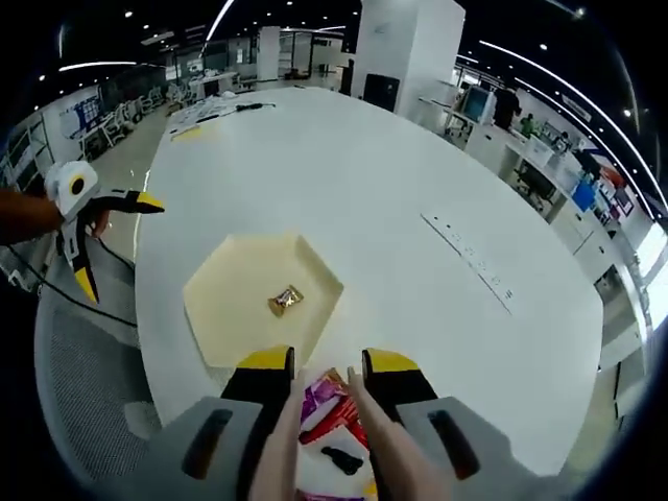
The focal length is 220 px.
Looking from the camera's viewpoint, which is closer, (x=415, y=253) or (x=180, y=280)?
(x=180, y=280)

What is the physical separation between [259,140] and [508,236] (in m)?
0.80

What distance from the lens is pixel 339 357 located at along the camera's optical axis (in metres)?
0.25

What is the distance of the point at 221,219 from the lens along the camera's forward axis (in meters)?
0.39

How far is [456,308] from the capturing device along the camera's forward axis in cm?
30.9

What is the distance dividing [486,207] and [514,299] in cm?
30.8

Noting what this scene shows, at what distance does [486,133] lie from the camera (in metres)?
1.50

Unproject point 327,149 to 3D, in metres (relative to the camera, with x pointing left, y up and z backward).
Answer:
(0.010, 0.303, -0.601)

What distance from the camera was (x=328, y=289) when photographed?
0.976 feet

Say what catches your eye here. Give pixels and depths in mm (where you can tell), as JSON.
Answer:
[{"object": "grey mesh chair", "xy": [73, 355]}, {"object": "pale yellow hexagonal tray", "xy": [224, 313], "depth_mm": 270}]

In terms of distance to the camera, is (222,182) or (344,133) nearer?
(222,182)

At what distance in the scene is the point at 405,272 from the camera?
0.35 m

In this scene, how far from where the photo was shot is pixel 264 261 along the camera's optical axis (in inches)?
12.95

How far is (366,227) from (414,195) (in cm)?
18.4

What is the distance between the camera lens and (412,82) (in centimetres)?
197.6

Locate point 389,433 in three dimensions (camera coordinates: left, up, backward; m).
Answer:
(-0.018, -0.054, -0.048)

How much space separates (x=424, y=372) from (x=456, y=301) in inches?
5.37

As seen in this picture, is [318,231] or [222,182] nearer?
[318,231]
